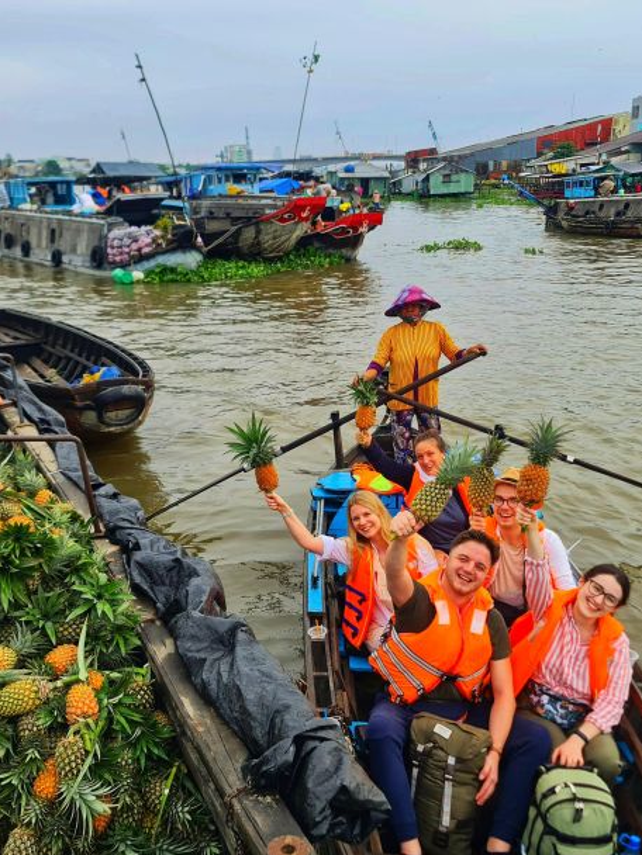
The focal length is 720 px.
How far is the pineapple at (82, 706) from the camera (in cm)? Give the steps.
Endpoints: (77, 683), (77, 724)
Actual size ≈ 18.7 cm
Apparent size = 724 − 683 = 41 px
Depth = focal length × actual size ÷ apparent size = 720 × 18.7 ÷ 41 = 328.4 cm
